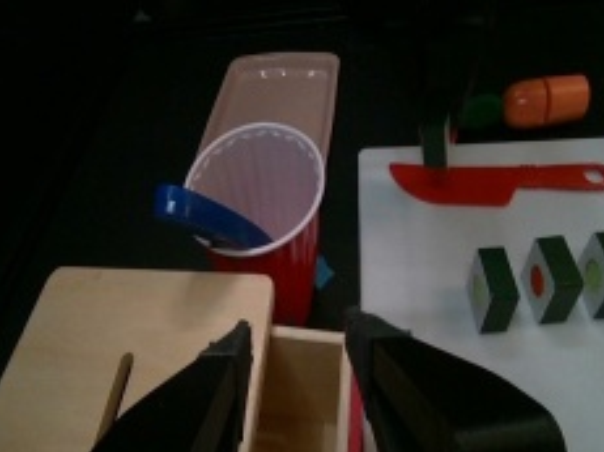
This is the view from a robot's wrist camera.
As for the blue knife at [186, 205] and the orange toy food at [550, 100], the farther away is the orange toy food.
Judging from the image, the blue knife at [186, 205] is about 6 centimeters long.
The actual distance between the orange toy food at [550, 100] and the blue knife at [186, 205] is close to 36 centimeters.
